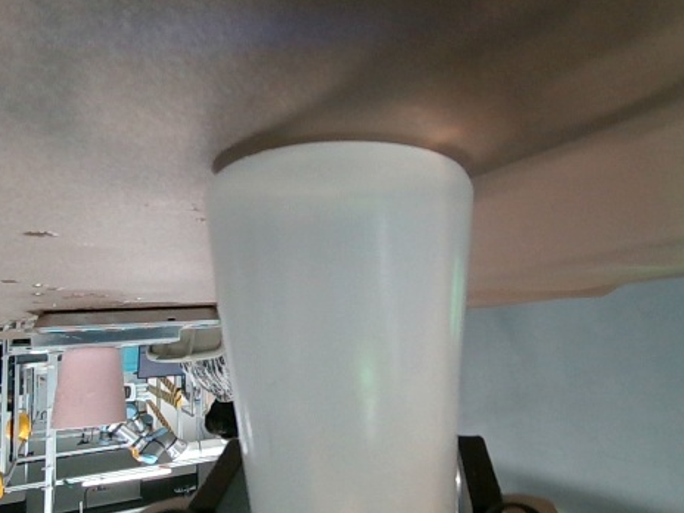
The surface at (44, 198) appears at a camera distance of 16.4 centimeters.
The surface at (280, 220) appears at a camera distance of 11.6 centimeters.
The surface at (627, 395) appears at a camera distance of 148.6 centimeters.
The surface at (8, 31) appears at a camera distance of 7.8 centimeters.
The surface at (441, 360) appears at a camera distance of 12.8 centimeters.
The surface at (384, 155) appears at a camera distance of 12.1 centimeters.
